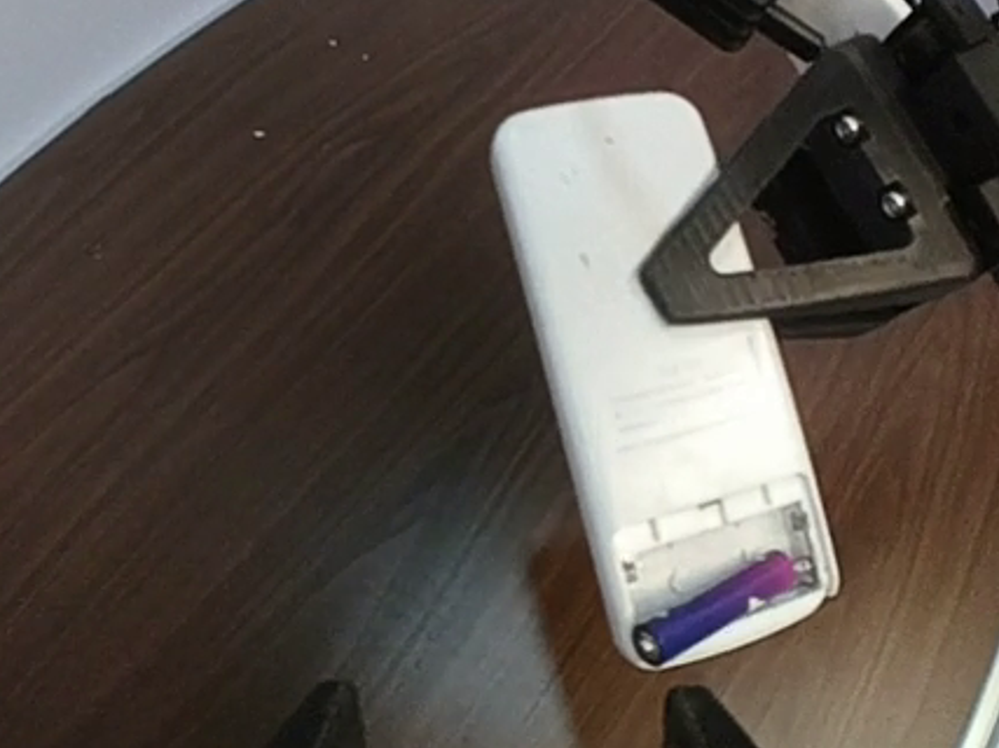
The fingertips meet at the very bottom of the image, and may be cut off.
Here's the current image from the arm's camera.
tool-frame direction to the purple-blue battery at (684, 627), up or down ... down
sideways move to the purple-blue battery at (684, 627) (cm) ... right 3.7
